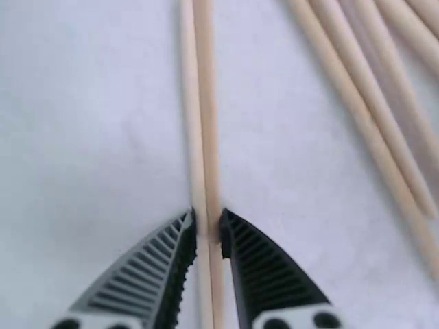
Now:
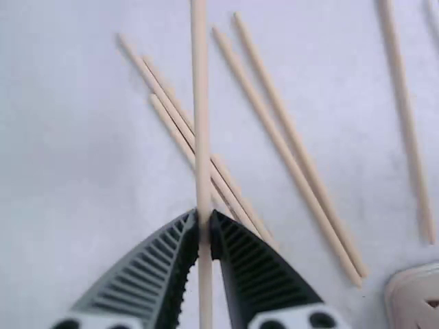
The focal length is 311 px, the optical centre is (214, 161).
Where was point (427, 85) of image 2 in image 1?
out of view
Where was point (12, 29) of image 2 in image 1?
out of view
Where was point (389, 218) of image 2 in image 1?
out of view
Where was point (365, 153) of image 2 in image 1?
out of view
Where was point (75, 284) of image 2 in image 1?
[98, 274]
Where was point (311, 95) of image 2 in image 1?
out of view
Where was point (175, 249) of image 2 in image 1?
on the gripper
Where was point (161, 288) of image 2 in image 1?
on the gripper
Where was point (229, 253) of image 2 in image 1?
on the gripper
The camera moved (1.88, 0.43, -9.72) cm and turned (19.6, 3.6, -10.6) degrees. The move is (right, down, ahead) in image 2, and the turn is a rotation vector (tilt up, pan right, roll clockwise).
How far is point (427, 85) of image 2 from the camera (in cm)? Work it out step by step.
In image 1: out of view, so can't triangulate
Estimated depth ~ 20.6 cm
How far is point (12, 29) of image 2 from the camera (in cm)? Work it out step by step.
In image 1: out of view, so can't triangulate
Estimated depth ~ 20.4 cm
